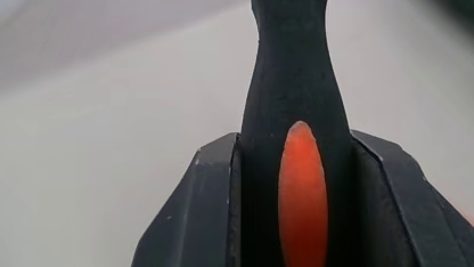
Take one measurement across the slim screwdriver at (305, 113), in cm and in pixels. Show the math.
Real size ≈ 1.9 cm
Edge pixels: (243, 114), (344, 113)
Size in the image = √((344 − 243)² + (114 − 113)²) = 101 px
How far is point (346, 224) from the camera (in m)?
0.077
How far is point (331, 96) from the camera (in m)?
0.084
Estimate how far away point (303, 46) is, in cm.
8.7
